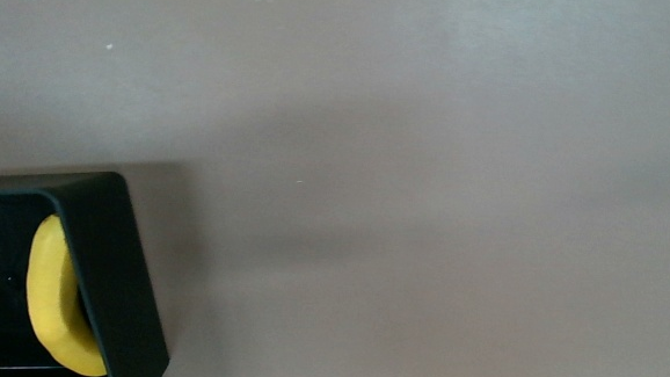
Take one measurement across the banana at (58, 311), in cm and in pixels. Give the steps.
Physical size ≈ 15.0 cm
Edge pixels: (35, 234), (77, 373)
Size in the image = √((77 - 35)² + (373 - 234)²) = 145 px
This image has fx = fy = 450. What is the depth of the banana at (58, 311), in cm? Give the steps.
Depth = focal length · physical size / size in the image = 450 · 15.0 / 145 = 46.6 cm
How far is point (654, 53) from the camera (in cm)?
35.9
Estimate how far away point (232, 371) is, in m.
0.50
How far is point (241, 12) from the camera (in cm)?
36.6
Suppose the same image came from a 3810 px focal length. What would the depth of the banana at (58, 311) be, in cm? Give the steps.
Depth = focal length · physical size / size in the image = 3810 · 15.0 / 145 = 394.1 cm
